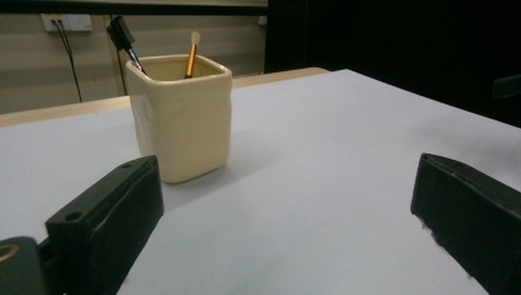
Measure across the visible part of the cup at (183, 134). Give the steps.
True size ≈ 13.3 cm
Opposite edges: (177, 56), (187, 179)
Size in the image = sqrt((187 - 177)^2 + (179 - 56)^2) = 123 px
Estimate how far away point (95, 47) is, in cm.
123.5
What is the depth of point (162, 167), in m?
0.259
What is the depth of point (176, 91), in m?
0.218
